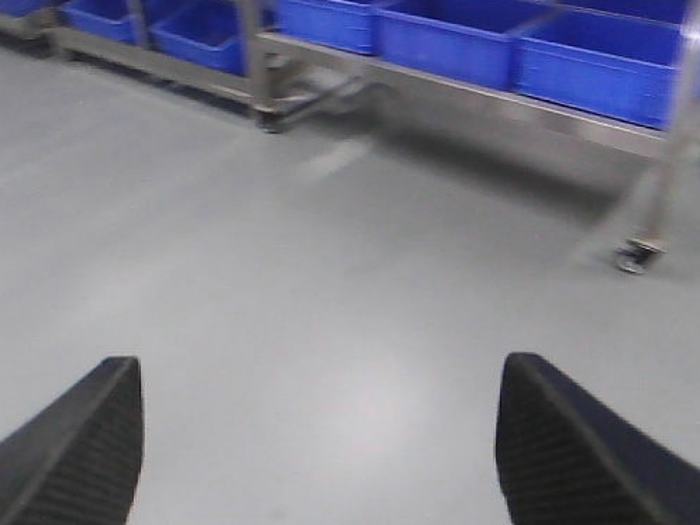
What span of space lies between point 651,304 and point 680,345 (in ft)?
2.206

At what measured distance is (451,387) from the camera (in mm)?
1379

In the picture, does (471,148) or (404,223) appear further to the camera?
(471,148)

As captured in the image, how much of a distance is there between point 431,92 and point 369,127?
30.90 inches

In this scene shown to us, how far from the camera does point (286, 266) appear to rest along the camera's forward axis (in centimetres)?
171.3

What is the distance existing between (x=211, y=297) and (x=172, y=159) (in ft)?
4.878

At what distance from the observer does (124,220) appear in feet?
6.227

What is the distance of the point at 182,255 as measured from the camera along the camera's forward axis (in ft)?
5.780

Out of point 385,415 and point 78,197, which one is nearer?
point 385,415

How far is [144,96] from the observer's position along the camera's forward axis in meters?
3.506

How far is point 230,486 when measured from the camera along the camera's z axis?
4.009ft

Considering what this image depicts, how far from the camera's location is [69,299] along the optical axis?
1.622 meters

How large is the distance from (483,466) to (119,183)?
81.07 inches

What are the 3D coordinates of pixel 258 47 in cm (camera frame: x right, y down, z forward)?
(-39.3, -92.8, 294.8)

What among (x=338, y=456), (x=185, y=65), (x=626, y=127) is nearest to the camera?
(x=338, y=456)

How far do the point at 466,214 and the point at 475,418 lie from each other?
4.323 ft

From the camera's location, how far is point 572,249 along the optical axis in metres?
2.345

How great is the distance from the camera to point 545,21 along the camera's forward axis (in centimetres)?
234.4

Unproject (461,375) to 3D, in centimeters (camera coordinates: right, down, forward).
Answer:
(22.0, 22.3, 140.9)

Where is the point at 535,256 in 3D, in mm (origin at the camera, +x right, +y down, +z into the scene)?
(608, -20, 2318)

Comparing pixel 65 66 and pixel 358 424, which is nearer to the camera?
pixel 358 424

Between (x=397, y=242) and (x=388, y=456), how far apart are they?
1.214 m

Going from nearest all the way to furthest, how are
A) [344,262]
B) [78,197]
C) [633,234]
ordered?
[344,262] → [633,234] → [78,197]
